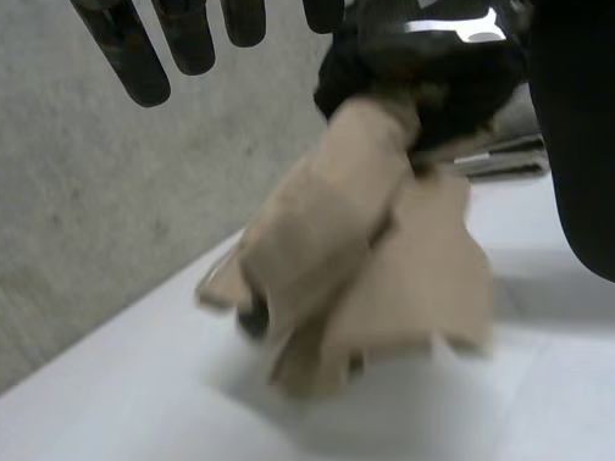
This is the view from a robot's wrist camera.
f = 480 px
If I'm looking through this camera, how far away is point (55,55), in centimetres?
61.3
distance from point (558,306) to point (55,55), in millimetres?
634
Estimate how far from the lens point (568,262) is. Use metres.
0.387
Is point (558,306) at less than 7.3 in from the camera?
no
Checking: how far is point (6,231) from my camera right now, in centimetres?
58.7
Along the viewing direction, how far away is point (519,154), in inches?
21.3
